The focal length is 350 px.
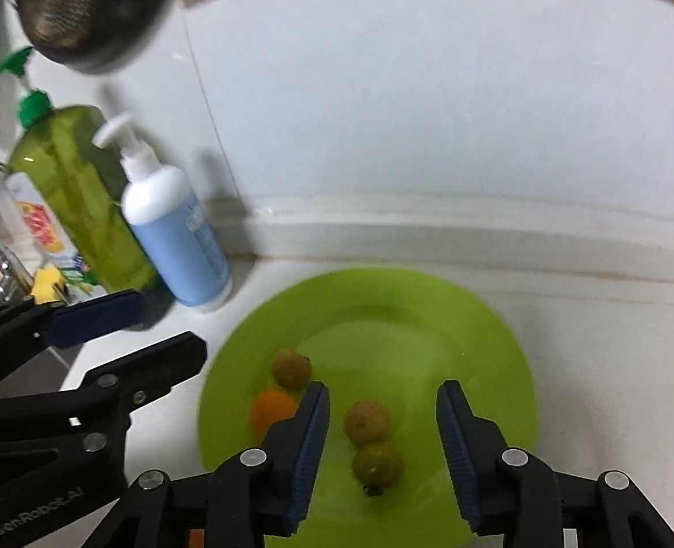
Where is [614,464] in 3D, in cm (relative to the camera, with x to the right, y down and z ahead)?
(17.1, 11.9, 14.7)

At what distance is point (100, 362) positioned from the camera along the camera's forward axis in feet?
0.987

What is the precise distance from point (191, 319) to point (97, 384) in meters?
0.233

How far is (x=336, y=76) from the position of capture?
0.226m

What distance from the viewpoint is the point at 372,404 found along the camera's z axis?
0.639 ft

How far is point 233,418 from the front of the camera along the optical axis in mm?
220

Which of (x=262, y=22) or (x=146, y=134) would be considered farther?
(x=146, y=134)

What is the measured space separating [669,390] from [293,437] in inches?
10.67

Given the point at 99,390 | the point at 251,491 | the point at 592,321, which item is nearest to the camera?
the point at 251,491

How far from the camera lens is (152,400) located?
107 mm

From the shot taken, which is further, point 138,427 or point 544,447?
point 138,427

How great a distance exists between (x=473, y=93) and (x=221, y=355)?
261mm

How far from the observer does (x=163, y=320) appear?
324 mm

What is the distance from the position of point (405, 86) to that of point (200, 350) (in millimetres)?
208

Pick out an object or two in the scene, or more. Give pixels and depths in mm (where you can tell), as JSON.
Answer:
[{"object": "lime green plate", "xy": [436, 314], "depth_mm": 248}, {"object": "white-and-blue pump bottle", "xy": [177, 234], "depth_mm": 255}, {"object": "green dish soap bottle", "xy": [78, 193]}, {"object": "orange mandarin", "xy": [271, 409], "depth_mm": 200}]

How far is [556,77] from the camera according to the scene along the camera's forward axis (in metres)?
0.177

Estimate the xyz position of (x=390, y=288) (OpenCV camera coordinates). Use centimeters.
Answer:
(4.1, 1.1, 27.1)

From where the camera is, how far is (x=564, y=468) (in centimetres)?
15.8
